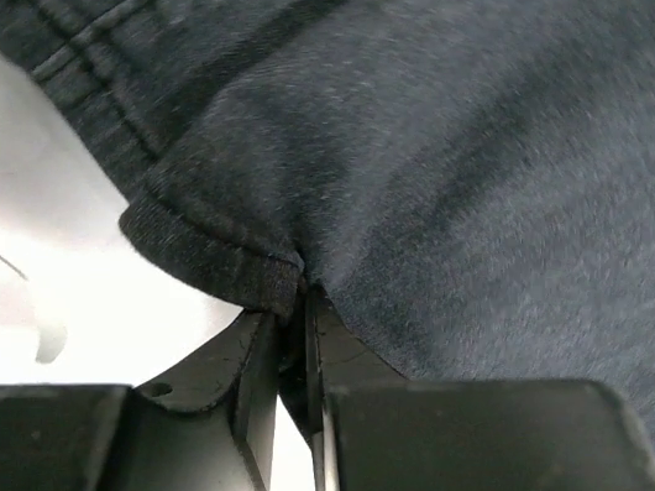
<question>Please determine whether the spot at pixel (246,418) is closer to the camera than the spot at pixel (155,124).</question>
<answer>Yes</answer>
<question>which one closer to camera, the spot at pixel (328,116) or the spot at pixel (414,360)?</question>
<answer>spot at pixel (328,116)</answer>
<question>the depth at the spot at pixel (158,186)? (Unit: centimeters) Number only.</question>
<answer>12.3</answer>
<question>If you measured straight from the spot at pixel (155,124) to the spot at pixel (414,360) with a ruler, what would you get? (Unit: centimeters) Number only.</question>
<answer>10.6</answer>
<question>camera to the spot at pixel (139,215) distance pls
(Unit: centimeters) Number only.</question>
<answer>12.3</answer>
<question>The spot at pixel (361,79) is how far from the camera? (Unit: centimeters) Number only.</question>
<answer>12.6</answer>
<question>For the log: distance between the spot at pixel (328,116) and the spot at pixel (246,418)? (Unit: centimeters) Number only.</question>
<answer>8.2</answer>
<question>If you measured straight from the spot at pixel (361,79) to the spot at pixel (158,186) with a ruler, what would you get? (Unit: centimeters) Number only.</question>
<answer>5.9</answer>
